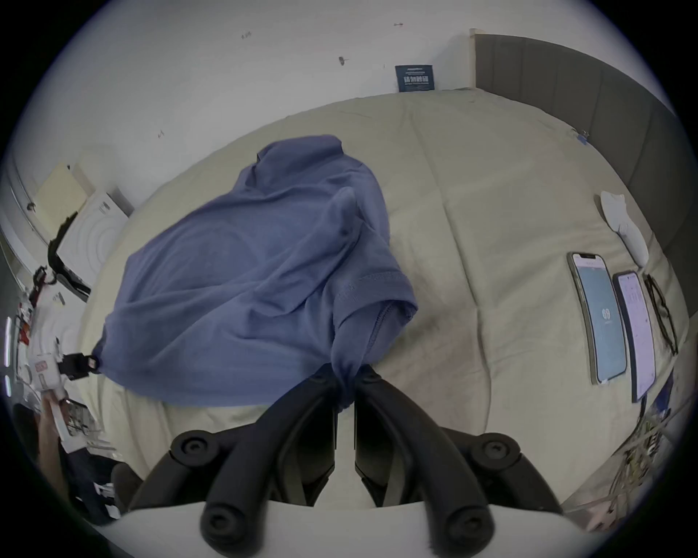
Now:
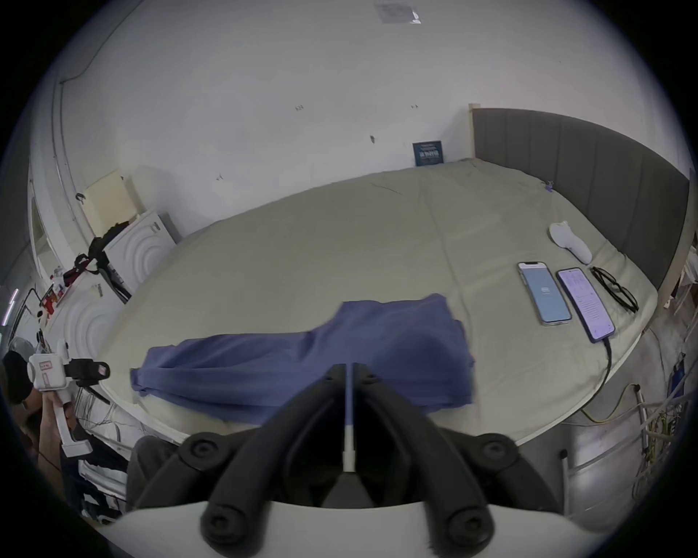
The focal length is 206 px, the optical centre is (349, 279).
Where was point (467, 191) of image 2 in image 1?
[475, 122]
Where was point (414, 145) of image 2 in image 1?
[398, 68]
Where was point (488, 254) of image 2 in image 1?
[525, 229]
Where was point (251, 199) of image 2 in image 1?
[199, 150]
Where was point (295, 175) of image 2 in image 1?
[246, 113]
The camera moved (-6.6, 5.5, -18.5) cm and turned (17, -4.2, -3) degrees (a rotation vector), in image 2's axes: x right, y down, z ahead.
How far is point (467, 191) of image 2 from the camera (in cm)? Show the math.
Same point in image 1: (475, 122)
Lens distortion: too large to triangulate
Estimated depth ≈ 55.5 cm
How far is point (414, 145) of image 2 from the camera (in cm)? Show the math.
Same point in image 1: (398, 68)
Lens distortion: too large to triangulate
Estimated depth ≈ 96.8 cm
